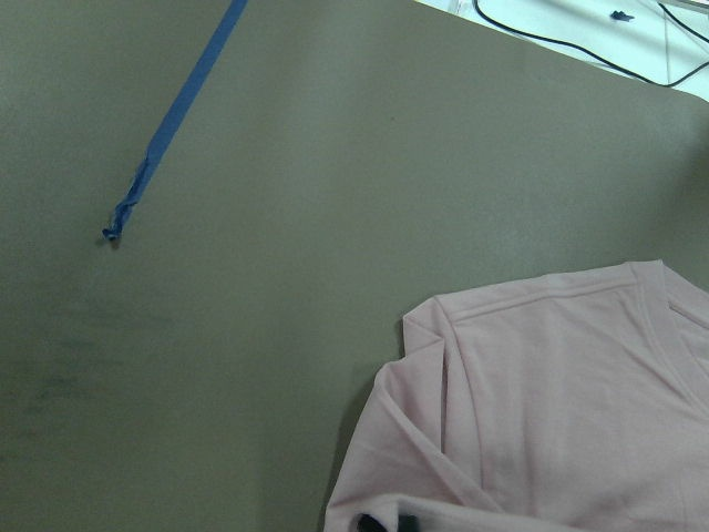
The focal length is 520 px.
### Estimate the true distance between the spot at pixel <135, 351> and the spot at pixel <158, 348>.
1.0cm

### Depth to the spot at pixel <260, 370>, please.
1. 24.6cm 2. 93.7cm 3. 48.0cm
1

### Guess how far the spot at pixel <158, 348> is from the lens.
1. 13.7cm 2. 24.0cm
2

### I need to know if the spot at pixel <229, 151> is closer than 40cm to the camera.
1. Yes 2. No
1

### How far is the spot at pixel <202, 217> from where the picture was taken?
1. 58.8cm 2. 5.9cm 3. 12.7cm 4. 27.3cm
4

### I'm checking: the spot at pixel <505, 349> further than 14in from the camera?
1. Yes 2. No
2

